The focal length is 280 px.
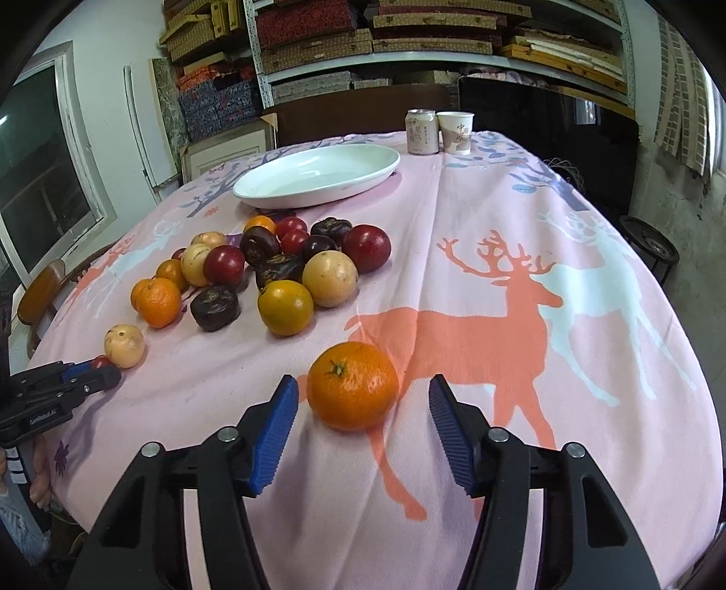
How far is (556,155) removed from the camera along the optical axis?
42.62 inches

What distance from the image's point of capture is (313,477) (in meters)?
0.117

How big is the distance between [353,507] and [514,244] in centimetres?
24.0

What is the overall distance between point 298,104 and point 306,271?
51.33 inches

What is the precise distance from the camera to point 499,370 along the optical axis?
0.149 metres

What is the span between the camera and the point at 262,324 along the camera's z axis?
0.201m

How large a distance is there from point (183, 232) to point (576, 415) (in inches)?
20.36

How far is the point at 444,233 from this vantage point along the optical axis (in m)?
0.253

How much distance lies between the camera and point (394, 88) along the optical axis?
945 mm

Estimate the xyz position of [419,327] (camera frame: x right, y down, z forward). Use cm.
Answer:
(3.5, 1.2, 17.9)

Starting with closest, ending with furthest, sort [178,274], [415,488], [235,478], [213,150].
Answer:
[235,478], [415,488], [178,274], [213,150]

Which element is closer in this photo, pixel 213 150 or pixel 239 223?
pixel 239 223

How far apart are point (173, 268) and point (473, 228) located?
303 mm

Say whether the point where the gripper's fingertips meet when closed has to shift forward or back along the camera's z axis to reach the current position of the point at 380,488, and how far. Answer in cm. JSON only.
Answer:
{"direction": "back", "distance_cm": 1.9}

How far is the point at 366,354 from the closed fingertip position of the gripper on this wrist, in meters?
0.016

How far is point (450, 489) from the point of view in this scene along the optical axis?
10.4 centimetres

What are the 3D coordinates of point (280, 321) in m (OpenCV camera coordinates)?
(-0.054, 0.007, 0.173)

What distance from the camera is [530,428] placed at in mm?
120

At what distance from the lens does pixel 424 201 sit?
0.314 metres

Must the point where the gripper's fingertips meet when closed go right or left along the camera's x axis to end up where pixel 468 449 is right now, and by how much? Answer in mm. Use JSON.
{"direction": "right", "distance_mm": 29}

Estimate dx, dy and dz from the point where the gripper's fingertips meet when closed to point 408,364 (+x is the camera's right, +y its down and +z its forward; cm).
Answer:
(2.4, -0.5, 3.0)

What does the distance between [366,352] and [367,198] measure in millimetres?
261

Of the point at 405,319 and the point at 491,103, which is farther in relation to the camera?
the point at 491,103

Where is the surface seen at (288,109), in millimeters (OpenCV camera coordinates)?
(-369, -966, 1062)

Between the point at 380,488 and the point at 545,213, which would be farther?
the point at 545,213

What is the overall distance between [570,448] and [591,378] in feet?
0.349

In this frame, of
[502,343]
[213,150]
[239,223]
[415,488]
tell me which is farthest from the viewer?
[213,150]
